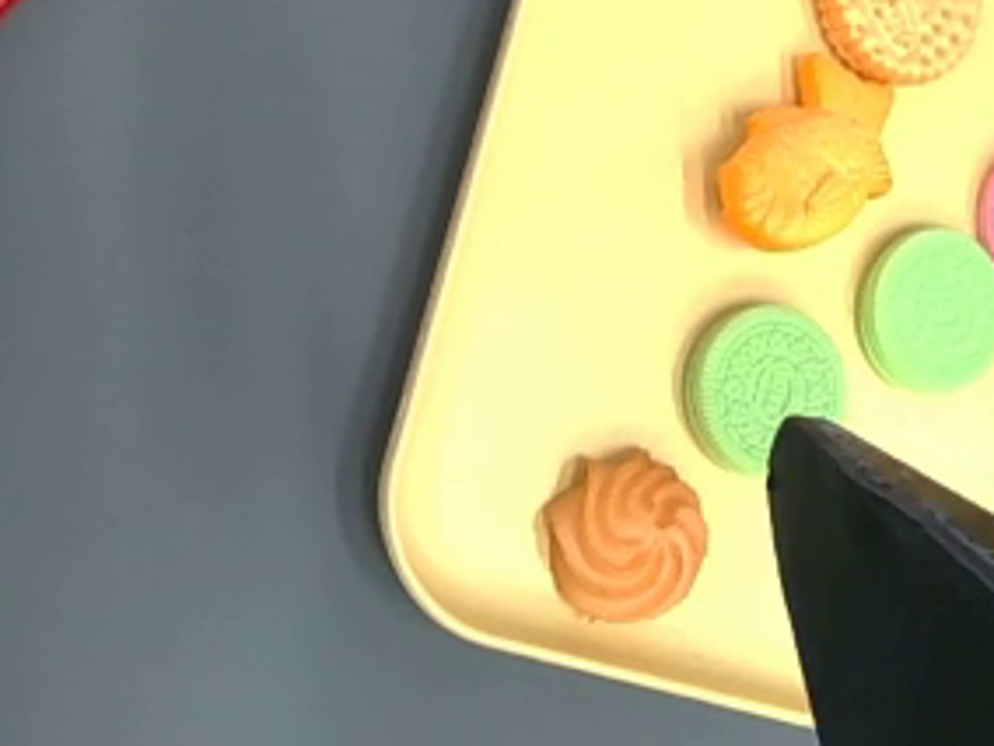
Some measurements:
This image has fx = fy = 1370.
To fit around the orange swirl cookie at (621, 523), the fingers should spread 3.9 cm.
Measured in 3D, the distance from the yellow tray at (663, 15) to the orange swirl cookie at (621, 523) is 12.8 cm.
